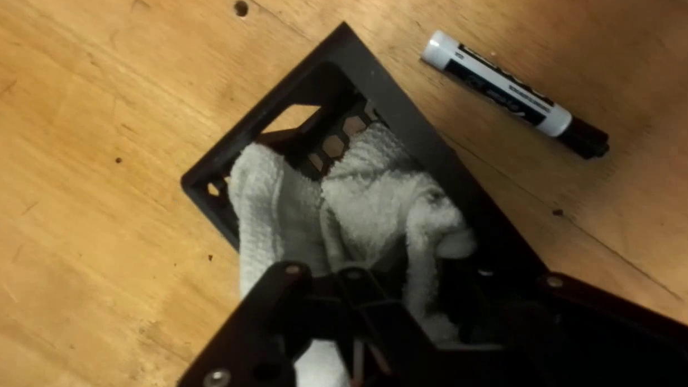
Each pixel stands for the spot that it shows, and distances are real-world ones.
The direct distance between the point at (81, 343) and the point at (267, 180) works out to 0.266 m.
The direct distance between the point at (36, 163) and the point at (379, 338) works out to 0.313 m.
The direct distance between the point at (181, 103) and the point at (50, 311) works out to 0.199 m.
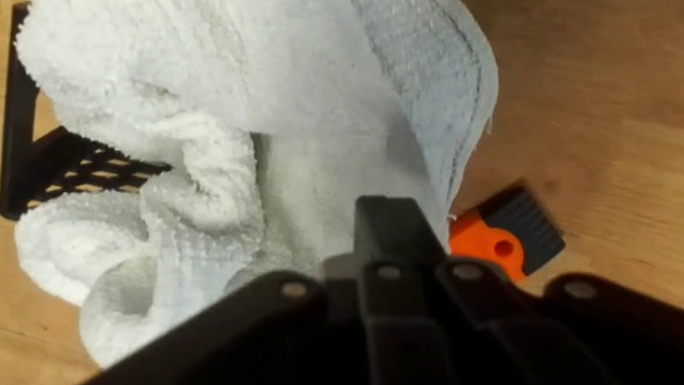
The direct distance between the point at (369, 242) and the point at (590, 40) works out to 0.240 m.
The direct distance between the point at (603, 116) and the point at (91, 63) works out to 0.264 m.
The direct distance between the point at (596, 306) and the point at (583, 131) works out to 0.253 m.
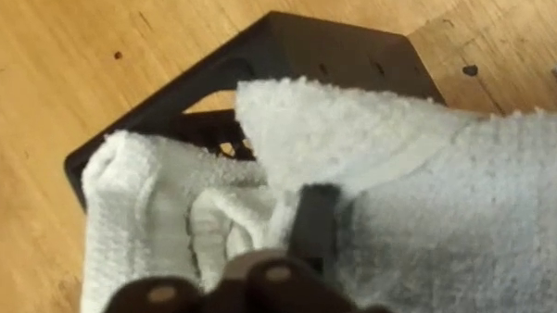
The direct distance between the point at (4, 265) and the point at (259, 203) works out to 0.249 m.
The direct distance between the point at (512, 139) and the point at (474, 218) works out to 0.019 m.
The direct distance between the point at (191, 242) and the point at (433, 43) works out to 0.139 m.
